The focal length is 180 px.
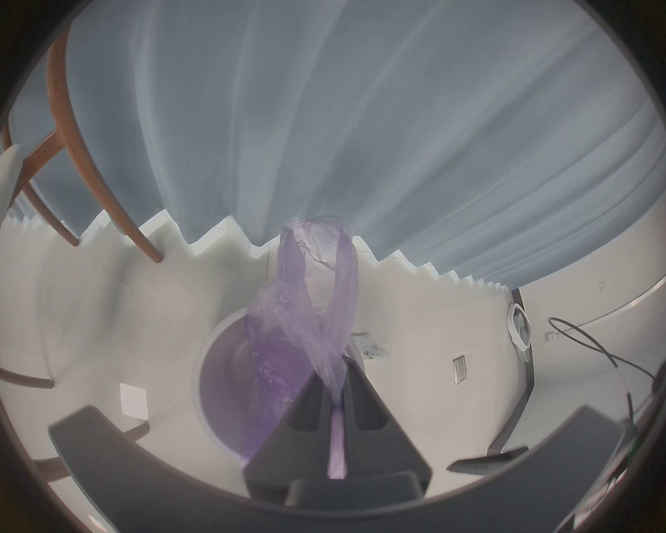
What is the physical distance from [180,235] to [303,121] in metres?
0.449

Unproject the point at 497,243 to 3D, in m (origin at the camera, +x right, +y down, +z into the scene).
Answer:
(0.605, -0.089, 0.525)

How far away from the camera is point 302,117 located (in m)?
0.182

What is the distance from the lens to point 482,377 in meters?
0.693

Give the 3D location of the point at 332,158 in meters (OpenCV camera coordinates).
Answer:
(-0.005, -0.198, 0.297)

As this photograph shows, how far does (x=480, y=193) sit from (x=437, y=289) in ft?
1.759

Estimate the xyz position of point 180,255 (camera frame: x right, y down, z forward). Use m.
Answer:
(-0.403, -0.030, 0.381)

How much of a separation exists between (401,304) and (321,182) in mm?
497

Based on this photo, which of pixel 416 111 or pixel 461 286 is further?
pixel 461 286

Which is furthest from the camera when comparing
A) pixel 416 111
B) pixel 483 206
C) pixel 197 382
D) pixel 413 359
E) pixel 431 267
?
pixel 431 267

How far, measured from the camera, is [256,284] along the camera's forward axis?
44.6cm

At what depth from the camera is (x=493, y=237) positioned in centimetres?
50.7

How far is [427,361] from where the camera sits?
579mm

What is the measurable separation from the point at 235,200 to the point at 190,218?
10.9 cm

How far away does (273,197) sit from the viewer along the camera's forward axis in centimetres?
29.9

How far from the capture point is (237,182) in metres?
0.326

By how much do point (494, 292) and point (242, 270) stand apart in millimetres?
1575

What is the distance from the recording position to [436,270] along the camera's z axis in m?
0.792

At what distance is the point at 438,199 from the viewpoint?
0.370 metres

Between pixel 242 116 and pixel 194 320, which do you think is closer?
pixel 242 116

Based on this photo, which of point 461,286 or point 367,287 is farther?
point 461,286

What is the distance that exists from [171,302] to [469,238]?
847mm

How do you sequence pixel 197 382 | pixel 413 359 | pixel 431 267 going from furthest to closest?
pixel 431 267 → pixel 413 359 → pixel 197 382
